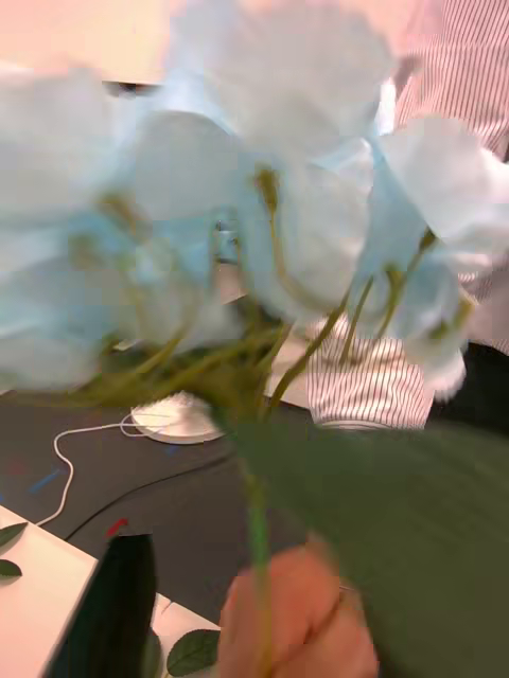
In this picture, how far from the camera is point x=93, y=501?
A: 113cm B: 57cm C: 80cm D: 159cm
B
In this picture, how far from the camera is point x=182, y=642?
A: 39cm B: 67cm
A
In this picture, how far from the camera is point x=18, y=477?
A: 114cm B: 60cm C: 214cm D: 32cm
B
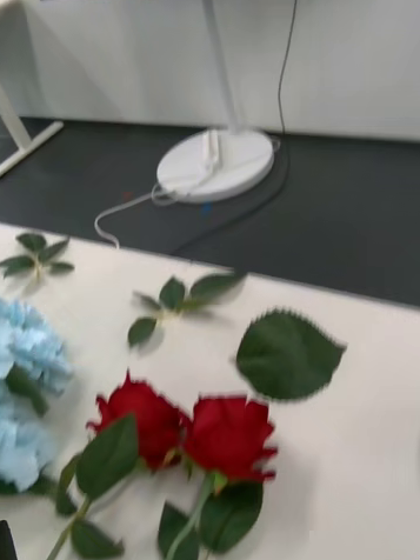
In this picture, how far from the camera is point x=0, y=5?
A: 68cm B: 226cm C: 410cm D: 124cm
B
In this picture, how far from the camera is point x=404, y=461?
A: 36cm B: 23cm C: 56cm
A
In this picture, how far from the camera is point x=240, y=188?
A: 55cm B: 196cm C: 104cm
B
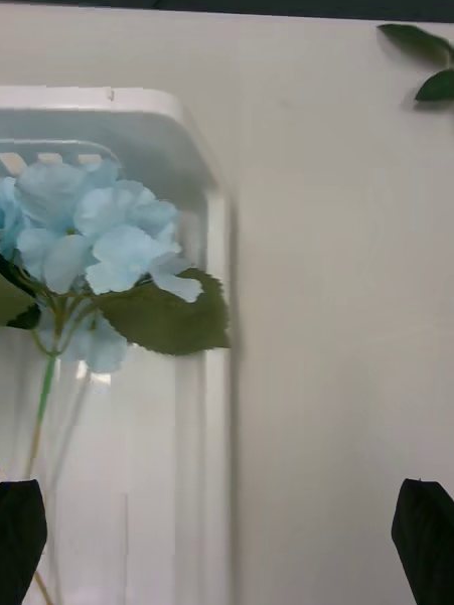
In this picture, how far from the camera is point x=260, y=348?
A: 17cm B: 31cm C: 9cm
B
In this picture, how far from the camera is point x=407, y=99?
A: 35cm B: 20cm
A
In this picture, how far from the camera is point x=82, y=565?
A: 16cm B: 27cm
B
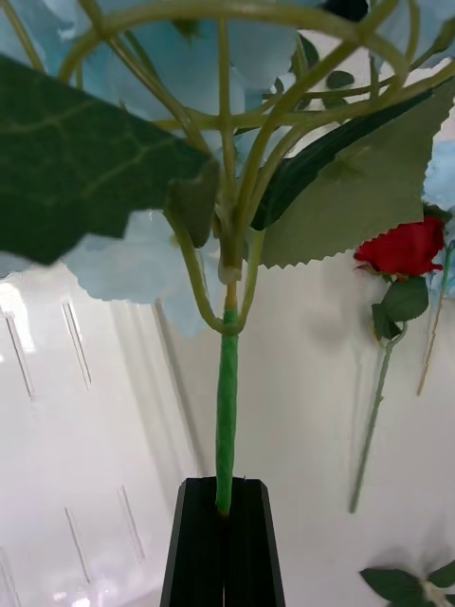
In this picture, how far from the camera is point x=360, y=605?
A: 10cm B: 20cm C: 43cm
C
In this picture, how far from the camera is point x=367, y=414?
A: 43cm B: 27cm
A
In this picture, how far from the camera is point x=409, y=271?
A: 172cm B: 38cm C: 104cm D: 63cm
B
